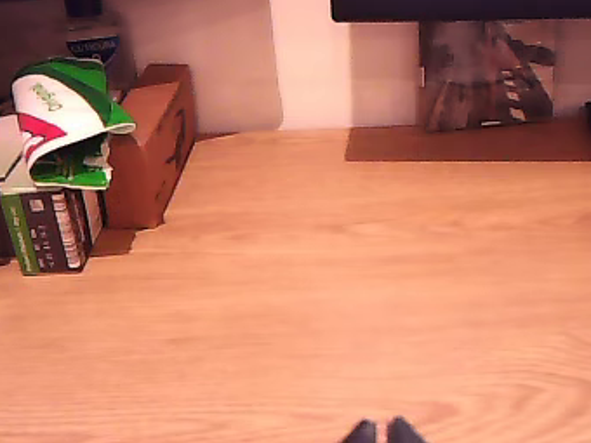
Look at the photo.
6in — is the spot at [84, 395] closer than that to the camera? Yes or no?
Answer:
No
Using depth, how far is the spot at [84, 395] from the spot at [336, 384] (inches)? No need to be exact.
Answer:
About 4in
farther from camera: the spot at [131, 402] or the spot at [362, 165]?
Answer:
The spot at [362, 165]
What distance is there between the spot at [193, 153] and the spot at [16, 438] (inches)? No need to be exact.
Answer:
About 12in
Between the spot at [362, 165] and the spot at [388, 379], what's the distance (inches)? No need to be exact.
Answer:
About 9in
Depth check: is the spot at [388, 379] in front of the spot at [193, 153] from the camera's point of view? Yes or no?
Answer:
Yes
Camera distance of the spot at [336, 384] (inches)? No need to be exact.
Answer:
About 13in
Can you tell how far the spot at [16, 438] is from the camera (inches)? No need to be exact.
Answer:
About 13in
